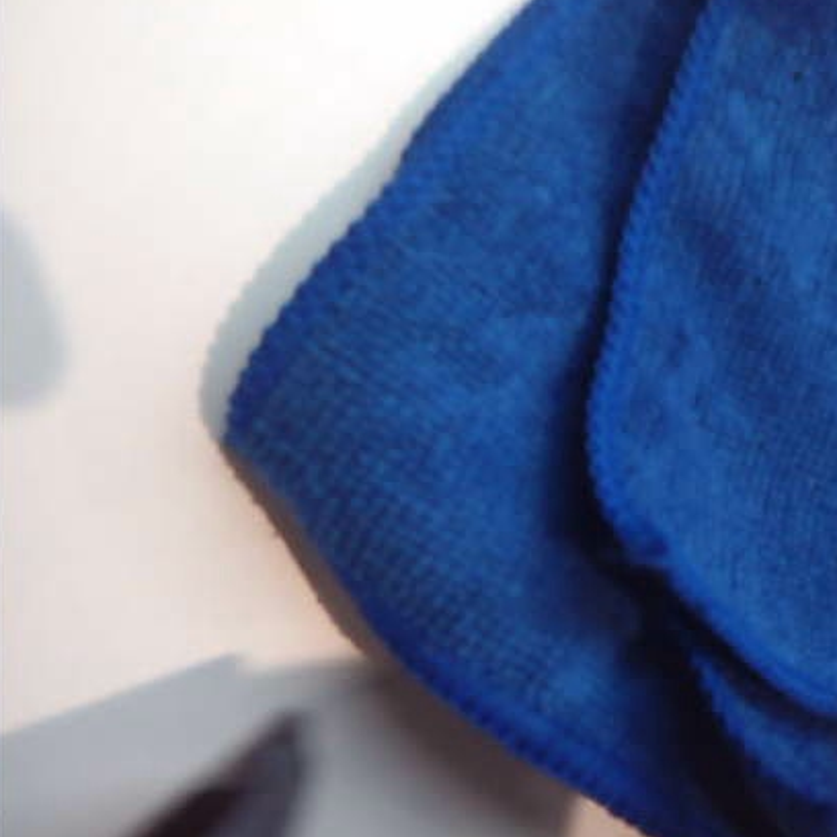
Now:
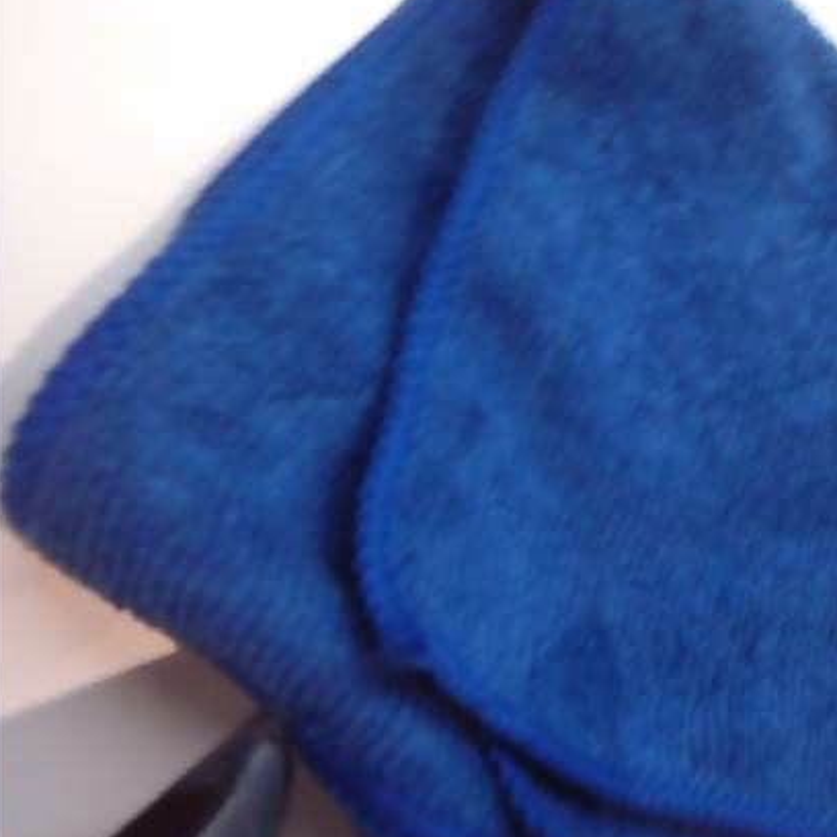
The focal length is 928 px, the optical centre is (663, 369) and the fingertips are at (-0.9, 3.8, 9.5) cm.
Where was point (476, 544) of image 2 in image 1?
[682, 460]
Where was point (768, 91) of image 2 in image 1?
out of view
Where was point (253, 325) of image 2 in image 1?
[480, 247]
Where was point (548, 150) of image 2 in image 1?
[746, 80]
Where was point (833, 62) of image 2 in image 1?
out of view
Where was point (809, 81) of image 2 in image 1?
out of view
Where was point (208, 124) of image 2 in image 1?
[417, 55]
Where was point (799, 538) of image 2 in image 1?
out of view
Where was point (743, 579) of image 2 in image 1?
out of view
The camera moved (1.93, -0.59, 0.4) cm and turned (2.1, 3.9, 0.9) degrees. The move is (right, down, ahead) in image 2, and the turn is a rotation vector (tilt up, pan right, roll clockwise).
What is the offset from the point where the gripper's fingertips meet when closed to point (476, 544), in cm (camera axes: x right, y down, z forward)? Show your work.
In image 1: (682, 460)
Lens distortion: small
Without the rotation = (682, 460) rotated by (-2.1, -3.9, -0.9) degrees = (620, 495)
Shift in x = 620 - 476 = 144 px
Pixels from centre = 620 - 663 = -43 px
Depth = (focal length * move right - pixels from centre * move ahead) / shift = (928 * 1.93 - (-43) * 0.4) / 144 = (1791.04 - (-17.2)) / 144 = 1808.24 / 144 = 12.6 cm
Right of the camera = (x - centre x) * depth / focal length = (476 - 663) * 12.6 / 928 = -2.5 cm
Down from the camera = (y - centre y) * depth / focal length = (544 - 369) * 12.6 / 928 = 2.4 cm
From the fingertips = (right, down, depth) - fingertips = (-2.5, 2.4, 12.6) - (-0.9, 3.8, 9.5) = (-1.6, -1.4, 3.1) cm
Is that point where the fingertips would close? no
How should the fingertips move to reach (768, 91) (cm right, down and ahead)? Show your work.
In image 1: out of view, so can't triangulate
Depth: about 15.8 cm
Right of the camera = (x - centre x) * depth / focal length = (768 - 663) * 15.8 / 928 = 1.8 cm
Down from the camera = (y - centre y) * depth / focal length = (91 - 369) * 15.8 / 928 = -4.7 cm
From the fingertips = (right, down, depth) - fingertips = (1.8, -4.7, 15.8) - (-0.9, 3.8, 9.5) = (2.7, -8.5, 6.3) cm
Is that point where the fingertips would close? no
